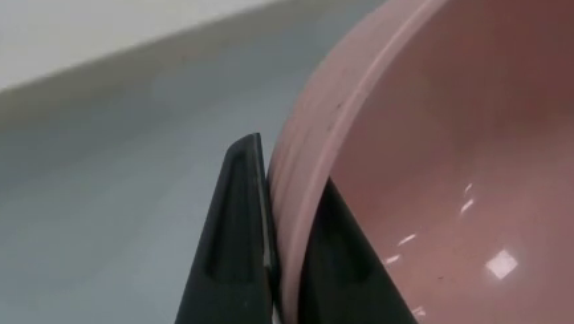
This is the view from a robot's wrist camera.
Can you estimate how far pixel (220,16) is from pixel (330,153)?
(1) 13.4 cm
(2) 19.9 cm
2
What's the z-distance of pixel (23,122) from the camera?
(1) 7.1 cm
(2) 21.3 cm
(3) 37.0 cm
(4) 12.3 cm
2
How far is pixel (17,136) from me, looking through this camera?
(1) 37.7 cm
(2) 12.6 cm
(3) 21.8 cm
3
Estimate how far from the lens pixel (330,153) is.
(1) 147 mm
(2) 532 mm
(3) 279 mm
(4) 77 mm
4
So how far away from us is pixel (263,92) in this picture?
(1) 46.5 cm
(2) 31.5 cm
2
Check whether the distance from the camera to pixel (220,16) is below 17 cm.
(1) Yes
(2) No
2
